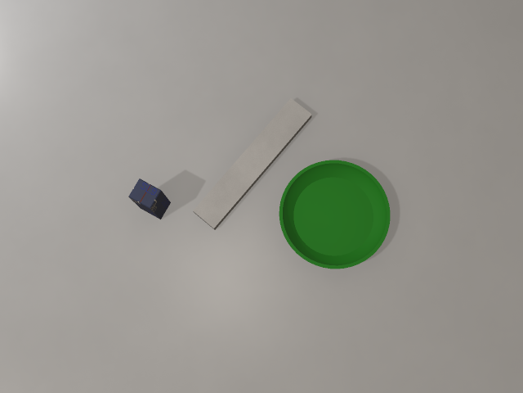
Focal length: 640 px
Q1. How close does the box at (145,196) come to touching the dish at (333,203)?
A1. 11 centimetres

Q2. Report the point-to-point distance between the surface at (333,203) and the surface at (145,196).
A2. 19 centimetres

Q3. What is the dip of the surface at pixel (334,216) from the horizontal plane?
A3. 0 degrees

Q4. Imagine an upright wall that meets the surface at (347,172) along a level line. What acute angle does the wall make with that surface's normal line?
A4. 47 degrees

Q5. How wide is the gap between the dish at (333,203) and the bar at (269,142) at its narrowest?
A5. 3 centimetres

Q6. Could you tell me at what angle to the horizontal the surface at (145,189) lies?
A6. 0 degrees

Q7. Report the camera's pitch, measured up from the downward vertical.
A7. 13 degrees

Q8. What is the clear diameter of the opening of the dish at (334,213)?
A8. 11 centimetres

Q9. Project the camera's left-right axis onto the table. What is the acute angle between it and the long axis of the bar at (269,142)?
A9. 50 degrees

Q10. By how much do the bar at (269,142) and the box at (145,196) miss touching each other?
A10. 3 centimetres

